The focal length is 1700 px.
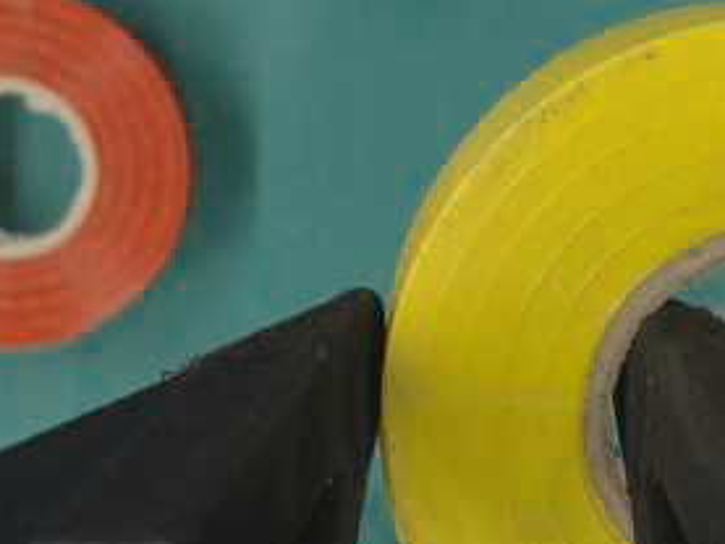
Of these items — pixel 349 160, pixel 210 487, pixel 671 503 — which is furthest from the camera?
pixel 349 160

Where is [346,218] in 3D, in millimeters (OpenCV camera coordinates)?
(-3, -11, 363)

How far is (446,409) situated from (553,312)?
12 mm

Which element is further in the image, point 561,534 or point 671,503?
point 561,534

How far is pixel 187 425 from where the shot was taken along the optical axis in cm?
11.2

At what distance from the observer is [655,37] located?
138 mm

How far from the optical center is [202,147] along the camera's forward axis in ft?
1.182

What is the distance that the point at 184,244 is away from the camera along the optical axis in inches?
14.31

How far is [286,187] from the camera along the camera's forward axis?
1.186 ft

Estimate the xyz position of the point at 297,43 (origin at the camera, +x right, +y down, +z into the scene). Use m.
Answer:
(-0.014, -0.048, 0.357)

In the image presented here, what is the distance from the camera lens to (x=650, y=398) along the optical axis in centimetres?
12.8

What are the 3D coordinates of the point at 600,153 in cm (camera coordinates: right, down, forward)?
(2.0, -1.0, 13.9)

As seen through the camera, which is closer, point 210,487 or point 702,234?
point 210,487

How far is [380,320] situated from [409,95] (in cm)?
20.6

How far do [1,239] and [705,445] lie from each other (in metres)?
0.266

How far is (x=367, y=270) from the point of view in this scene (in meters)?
0.364

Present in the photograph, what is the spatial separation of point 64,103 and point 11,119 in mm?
22

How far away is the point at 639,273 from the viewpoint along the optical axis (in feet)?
0.462

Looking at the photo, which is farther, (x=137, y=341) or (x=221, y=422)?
(x=137, y=341)

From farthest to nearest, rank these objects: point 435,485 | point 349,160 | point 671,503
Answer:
point 349,160
point 435,485
point 671,503

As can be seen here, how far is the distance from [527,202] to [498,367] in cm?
1.4

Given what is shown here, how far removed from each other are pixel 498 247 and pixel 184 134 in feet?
0.687

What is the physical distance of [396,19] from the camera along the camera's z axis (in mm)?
356
